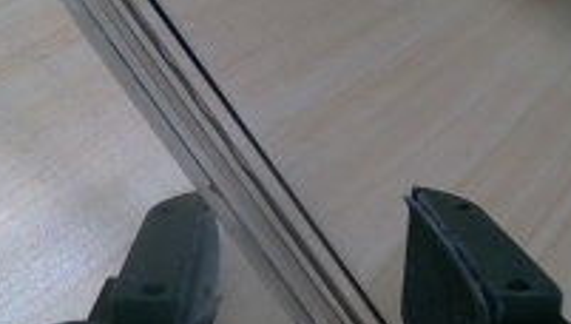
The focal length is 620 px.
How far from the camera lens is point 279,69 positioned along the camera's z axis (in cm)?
15.6

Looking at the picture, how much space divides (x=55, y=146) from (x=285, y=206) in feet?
0.164

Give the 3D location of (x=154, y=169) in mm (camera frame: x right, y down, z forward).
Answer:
(-28, 2, 129)

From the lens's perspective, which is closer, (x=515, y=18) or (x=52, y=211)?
(x=52, y=211)

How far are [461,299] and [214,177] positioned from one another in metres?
0.055

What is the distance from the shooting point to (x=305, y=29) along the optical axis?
0.165 m

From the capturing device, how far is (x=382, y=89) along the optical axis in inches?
6.49

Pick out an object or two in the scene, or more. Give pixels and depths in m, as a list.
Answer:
- lid (387, 44): 0.173 m

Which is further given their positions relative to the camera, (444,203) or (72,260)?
(72,260)

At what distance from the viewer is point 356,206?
14.2 centimetres

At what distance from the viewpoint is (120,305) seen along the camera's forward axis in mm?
70

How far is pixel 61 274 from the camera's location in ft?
0.383

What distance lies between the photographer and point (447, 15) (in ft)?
0.610

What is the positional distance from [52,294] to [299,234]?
5.0 cm

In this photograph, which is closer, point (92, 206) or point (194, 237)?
point (194, 237)

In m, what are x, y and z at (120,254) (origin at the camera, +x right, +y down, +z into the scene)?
(-0.033, 0.019, 0.122)

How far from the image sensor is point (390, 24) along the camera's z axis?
17.6 cm

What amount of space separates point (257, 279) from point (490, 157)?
0.083 meters
